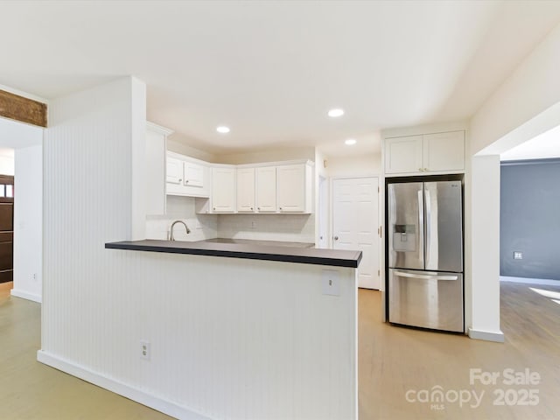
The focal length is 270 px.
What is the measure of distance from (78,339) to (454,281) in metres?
3.82

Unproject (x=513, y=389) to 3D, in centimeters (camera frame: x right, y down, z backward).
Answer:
(186, 143, -212)

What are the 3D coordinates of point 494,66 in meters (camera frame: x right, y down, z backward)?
(1.54, -1.03, -1.91)

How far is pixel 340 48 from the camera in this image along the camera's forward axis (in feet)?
5.55

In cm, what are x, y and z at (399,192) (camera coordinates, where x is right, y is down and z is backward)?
(149, -22, -331)

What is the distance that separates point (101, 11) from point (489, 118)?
3.06 m

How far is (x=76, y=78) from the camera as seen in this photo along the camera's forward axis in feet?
6.74

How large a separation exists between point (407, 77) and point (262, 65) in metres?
1.13

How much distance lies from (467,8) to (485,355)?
296 cm

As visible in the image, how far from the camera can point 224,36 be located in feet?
5.16

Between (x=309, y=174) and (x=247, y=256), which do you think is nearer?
(x=247, y=256)

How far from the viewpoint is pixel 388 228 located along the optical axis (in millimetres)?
3383

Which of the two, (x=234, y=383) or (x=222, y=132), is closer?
(x=234, y=383)

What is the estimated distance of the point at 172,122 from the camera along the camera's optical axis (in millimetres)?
3078

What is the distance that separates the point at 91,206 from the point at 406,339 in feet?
11.1

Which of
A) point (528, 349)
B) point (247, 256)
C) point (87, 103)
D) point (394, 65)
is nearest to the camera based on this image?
point (247, 256)

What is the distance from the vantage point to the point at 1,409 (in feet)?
6.07

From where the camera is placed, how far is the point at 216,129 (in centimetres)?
337

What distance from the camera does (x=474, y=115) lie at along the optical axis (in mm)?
2879

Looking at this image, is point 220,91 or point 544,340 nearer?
point 220,91

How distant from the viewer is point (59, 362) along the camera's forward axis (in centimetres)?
231

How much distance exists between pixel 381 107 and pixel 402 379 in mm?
2479

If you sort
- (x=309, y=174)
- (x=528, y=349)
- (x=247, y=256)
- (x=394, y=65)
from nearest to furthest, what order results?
(x=247, y=256) → (x=394, y=65) → (x=528, y=349) → (x=309, y=174)
